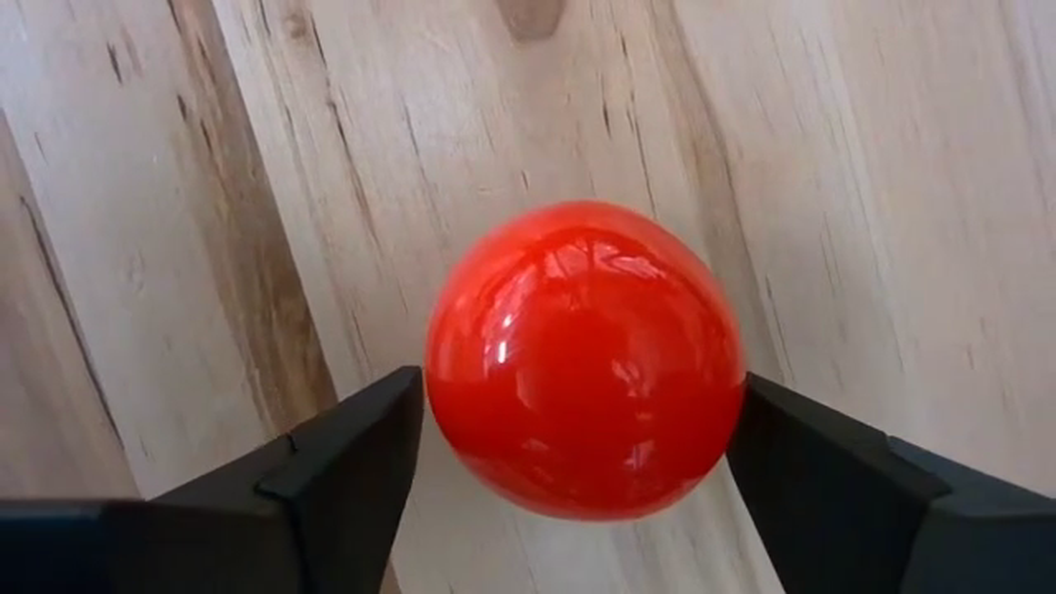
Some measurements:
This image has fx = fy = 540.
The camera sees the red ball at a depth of 7.8 cm.
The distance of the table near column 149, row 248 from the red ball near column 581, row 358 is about 9.2 cm.
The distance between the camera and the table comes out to 10.7 cm.
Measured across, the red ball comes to 5.4 cm.
